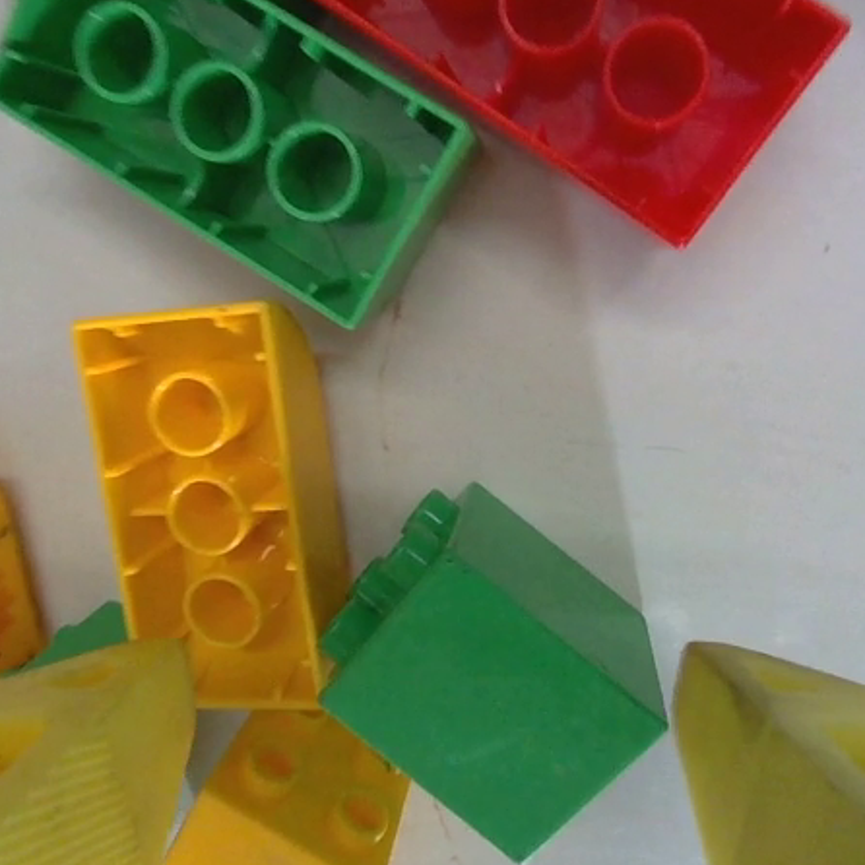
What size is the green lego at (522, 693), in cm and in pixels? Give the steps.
Physical span ≈ 4.5 cm
Edges: (366, 568), (619, 771)
Apparent span = sqrt((619 - 366)^2 + (771 - 568)^2) = 324 px
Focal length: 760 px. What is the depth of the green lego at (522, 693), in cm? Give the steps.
Distance = focal length * physical span / apparent span = 760 * 4.5 / 324 = 10.6 cm
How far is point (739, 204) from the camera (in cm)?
11.4
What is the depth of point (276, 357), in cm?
10.9
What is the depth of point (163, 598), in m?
0.123
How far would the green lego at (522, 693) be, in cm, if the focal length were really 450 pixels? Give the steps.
Distance = focal length * physical span / apparent span = 450 * 4.5 / 324 = 6.2 cm
